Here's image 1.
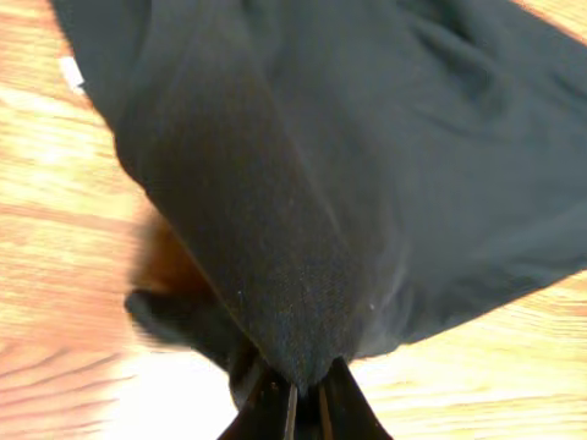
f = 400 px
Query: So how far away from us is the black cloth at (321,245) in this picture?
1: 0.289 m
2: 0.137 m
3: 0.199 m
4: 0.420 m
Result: 1: 0.289 m
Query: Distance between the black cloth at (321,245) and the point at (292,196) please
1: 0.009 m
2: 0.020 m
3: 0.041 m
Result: 3: 0.041 m
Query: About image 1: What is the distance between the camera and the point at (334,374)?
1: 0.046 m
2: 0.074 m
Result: 2: 0.074 m
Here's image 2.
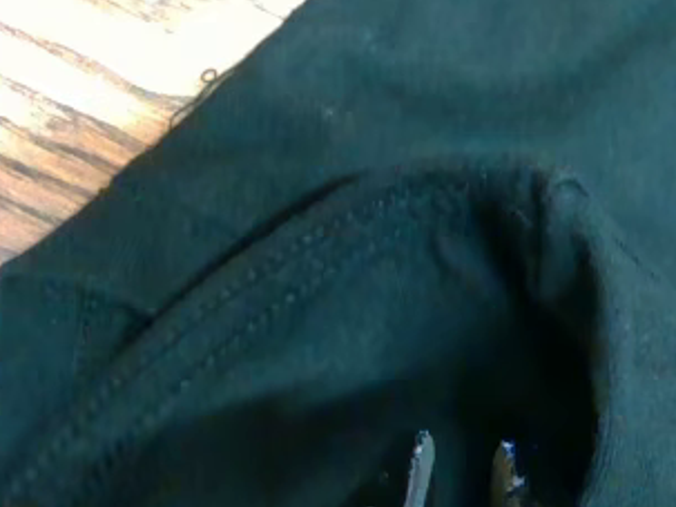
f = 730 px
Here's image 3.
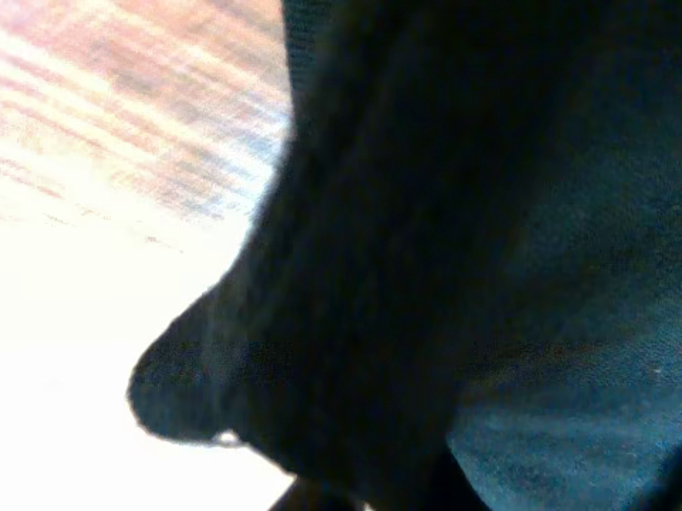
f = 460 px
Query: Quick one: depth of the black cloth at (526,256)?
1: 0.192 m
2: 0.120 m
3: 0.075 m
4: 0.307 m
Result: 3: 0.075 m
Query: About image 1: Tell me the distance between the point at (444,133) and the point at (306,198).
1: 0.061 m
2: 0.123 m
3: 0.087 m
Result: 2: 0.123 m
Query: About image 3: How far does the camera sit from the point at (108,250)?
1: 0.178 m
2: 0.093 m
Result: 2: 0.093 m
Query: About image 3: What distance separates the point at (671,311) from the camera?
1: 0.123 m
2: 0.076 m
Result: 2: 0.076 m
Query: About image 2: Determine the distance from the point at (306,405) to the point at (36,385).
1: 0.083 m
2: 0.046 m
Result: 2: 0.046 m
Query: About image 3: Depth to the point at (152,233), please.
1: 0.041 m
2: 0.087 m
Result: 2: 0.087 m
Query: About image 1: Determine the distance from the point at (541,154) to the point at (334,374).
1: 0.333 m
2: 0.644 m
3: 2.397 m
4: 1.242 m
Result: 1: 0.333 m
